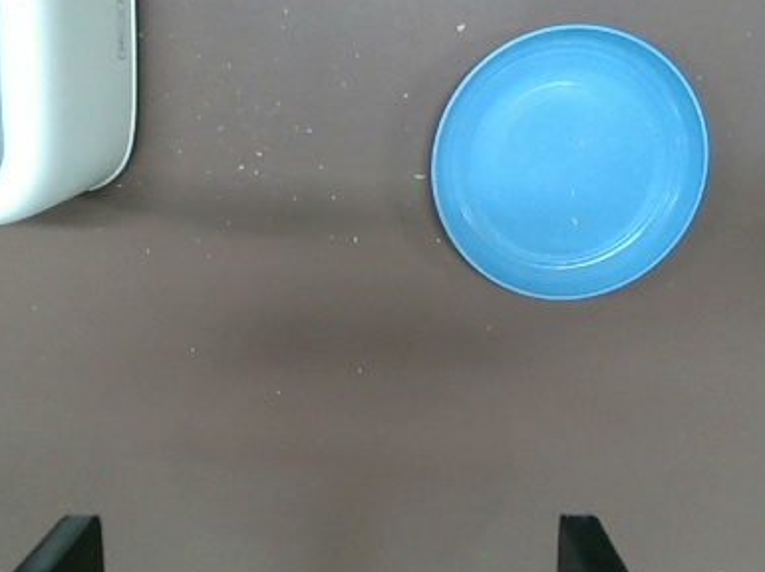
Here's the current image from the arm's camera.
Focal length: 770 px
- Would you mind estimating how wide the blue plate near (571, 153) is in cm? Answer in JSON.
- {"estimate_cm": 19.8}
